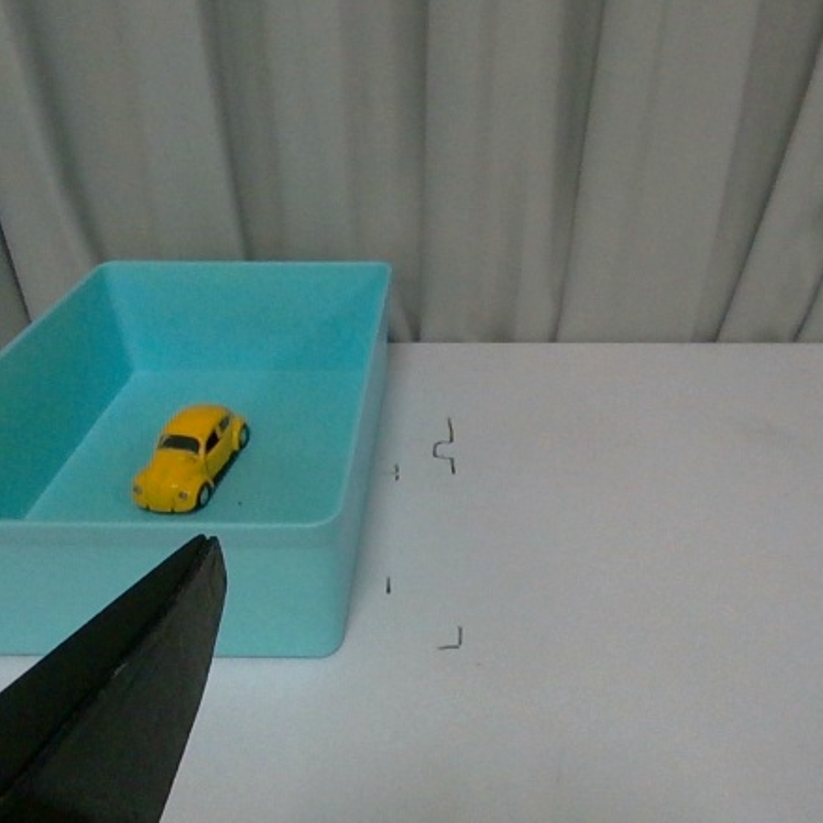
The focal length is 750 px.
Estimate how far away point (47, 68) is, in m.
0.535
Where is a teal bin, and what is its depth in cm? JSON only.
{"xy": [297, 570], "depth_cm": 34.3}
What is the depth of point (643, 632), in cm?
41.4
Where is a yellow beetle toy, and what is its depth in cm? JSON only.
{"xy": [190, 460], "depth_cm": 47.5}
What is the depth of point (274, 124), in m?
0.563
